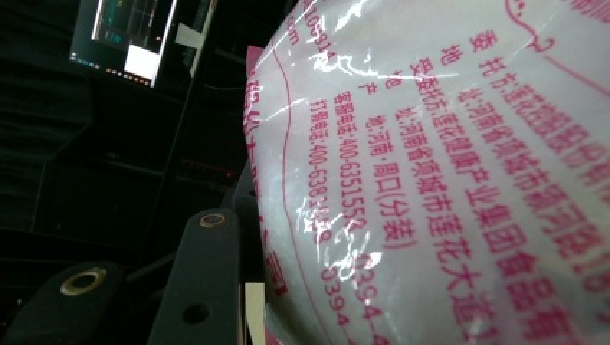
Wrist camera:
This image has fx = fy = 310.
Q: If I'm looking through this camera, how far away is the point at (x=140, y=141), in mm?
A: 1840
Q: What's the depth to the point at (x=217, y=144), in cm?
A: 179.5
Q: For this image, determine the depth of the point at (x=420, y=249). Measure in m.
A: 0.055
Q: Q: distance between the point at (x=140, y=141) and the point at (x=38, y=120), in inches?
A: 24.8
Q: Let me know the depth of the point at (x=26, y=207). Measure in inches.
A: 77.6
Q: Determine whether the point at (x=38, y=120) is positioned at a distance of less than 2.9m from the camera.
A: Yes
